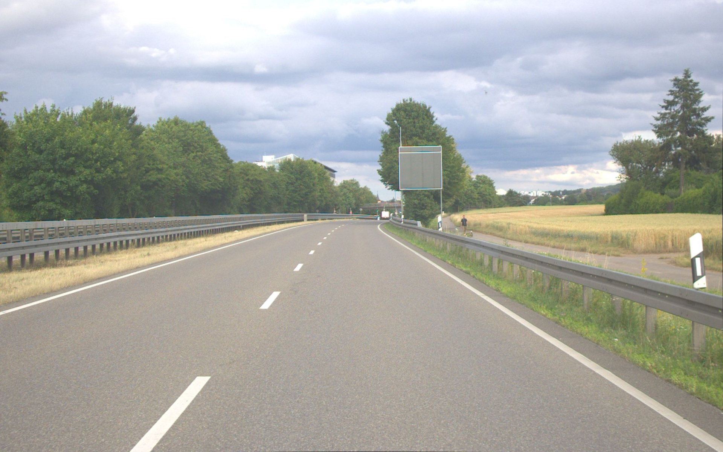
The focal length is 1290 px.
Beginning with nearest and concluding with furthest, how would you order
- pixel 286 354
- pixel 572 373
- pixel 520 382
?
pixel 520 382 → pixel 572 373 → pixel 286 354

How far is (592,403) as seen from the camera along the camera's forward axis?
10202mm

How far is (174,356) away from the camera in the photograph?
13.4m

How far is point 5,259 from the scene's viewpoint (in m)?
31.3

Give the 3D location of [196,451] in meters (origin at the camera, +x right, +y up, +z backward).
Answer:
(-1.02, -1.44, -8.09)

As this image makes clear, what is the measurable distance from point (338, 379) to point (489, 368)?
1.60 meters

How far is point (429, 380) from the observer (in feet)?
37.7

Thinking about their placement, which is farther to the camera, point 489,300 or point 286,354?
point 489,300

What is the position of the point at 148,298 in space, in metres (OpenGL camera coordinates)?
(-3.56, -1.28, -21.77)

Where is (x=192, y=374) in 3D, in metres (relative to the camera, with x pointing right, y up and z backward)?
(-1.53, -1.40, -11.87)

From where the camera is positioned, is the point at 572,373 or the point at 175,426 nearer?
the point at 175,426

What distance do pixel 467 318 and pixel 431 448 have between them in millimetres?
10001

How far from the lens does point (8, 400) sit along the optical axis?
10.2 meters

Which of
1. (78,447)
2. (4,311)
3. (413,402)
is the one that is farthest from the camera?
(4,311)

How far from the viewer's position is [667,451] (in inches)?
323

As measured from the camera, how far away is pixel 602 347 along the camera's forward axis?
1464 centimetres

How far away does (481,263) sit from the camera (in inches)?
1325

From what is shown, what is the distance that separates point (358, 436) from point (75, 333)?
25.7ft

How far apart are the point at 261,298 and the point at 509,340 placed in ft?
25.6

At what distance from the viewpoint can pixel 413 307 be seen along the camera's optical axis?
20.1 metres

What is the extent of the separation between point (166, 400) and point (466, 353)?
4.40m

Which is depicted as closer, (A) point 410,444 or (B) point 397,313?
(A) point 410,444

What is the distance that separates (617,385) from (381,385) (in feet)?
6.74
